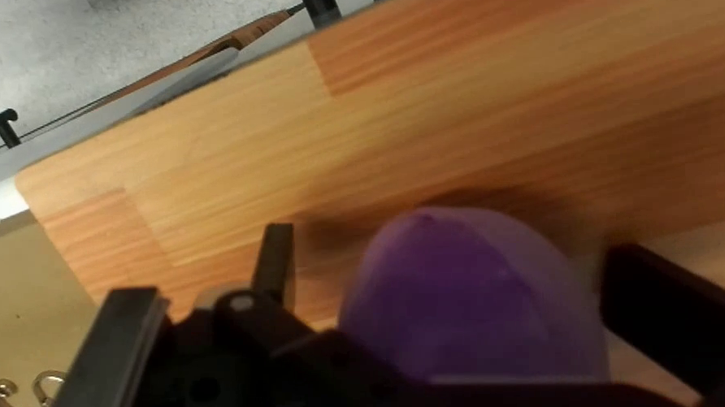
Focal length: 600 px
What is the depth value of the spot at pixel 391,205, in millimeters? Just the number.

159

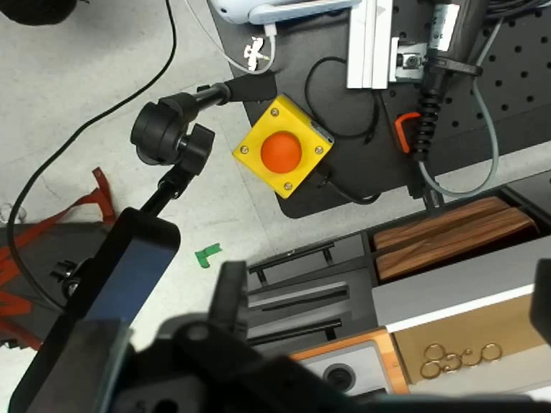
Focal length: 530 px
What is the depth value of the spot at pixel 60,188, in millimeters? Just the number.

1424

